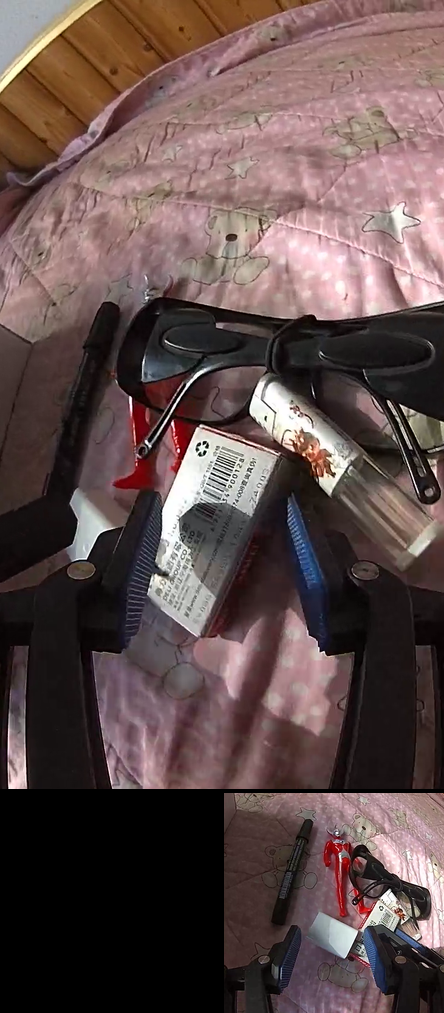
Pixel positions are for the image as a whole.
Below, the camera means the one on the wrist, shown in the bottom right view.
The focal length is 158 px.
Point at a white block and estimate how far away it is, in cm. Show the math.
Location: (332, 939)
Edges: (324, 949), (338, 920)
Span in the image = sqrt((338 - 324)^2 + (949 - 920)^2) = 32 px
True span: about 2.9 cm
Depth = focal length * true span / span in the image = 158 * 2.9 / 32 = 14.3 cm
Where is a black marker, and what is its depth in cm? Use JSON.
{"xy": [293, 873], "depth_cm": 15.8}
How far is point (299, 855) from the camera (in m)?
0.166
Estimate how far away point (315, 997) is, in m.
0.131
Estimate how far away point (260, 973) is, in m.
0.064
